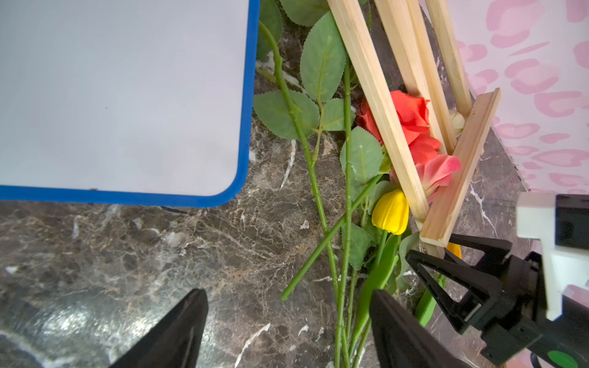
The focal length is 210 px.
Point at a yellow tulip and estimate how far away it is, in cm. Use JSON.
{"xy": [391, 208], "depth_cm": 20.9}
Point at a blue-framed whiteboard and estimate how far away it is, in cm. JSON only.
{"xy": [127, 79], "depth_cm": 9.6}
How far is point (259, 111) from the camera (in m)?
0.163
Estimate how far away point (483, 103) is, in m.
0.271
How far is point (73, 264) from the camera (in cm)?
12.3
